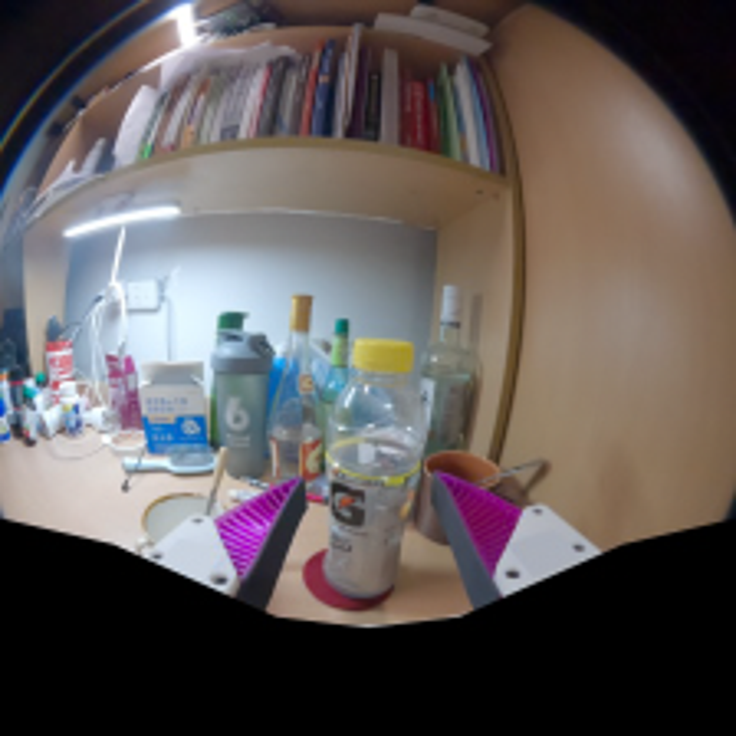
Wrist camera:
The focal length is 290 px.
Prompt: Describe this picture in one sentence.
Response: A gripper with purple ridged pads reaches toward a clear plastic bottle on a cluttered desk, with other bottles behind it and a shelf of books above.

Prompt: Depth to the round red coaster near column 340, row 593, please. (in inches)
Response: 8.1

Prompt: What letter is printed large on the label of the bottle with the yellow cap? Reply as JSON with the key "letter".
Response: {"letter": "G"}

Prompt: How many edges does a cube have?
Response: A cube has 12 edges.

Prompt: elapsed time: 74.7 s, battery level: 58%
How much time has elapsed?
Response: 74.7 s

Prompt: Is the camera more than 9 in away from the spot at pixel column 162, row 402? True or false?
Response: true

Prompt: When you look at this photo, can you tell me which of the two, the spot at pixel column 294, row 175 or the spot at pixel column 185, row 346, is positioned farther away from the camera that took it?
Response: spot at pixel column 185, row 346

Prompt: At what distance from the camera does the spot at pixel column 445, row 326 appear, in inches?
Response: 16.3

